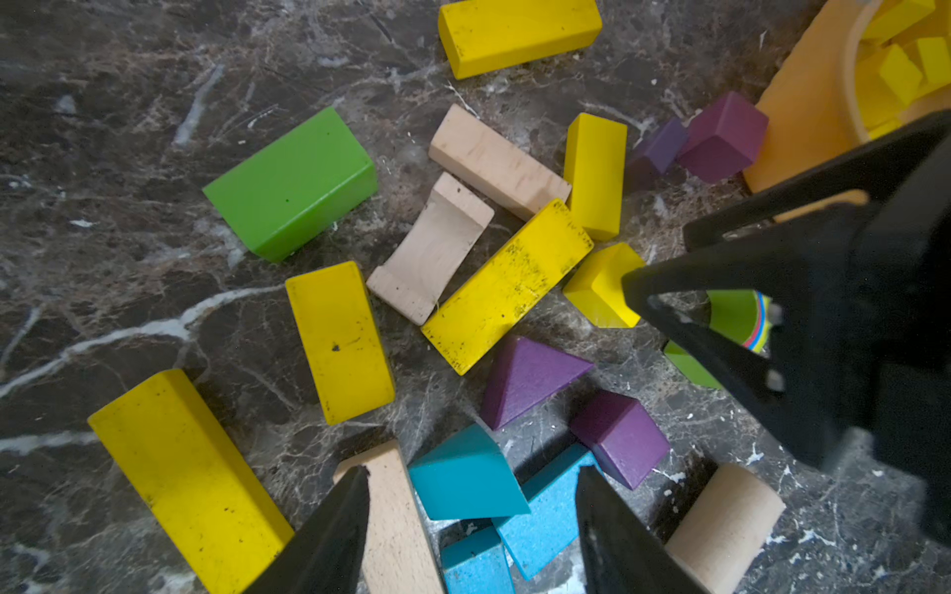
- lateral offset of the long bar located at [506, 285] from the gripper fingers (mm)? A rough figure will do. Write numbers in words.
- Seventeen millimetres right.
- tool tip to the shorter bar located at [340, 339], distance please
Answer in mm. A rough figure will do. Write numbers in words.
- Seventy-five millimetres.
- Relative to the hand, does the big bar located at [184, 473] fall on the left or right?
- Left.
